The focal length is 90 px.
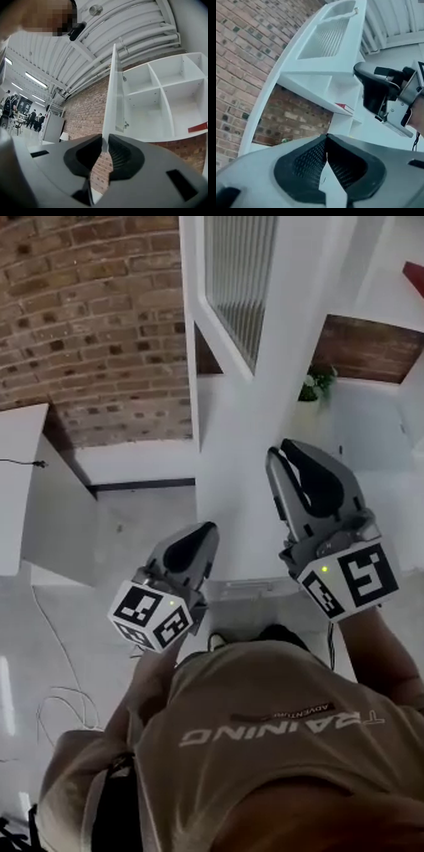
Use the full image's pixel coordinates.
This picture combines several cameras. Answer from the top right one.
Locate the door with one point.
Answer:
(329, 37)

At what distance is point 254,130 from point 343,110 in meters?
0.57

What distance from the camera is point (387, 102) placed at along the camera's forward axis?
0.16 meters

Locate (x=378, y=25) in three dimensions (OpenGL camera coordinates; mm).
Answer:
(815, 1045, -852)

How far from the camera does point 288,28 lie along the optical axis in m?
0.59

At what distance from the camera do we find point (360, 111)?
40.40 inches

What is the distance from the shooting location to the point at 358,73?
19.2 centimetres

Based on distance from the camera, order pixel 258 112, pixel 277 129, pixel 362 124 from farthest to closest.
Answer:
pixel 362 124 > pixel 277 129 > pixel 258 112

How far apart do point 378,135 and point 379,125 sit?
0.13m

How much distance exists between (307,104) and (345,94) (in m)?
0.39

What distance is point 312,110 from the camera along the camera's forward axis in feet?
2.85

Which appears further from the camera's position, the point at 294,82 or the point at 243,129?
the point at 243,129

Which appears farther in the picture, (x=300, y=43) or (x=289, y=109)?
(x=289, y=109)

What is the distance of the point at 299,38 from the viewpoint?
0.36m

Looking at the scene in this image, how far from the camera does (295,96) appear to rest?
73.6cm

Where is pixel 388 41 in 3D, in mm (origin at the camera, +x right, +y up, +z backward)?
(1253, 1087, -1172)

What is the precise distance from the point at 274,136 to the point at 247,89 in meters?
0.39

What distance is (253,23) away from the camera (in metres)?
0.41
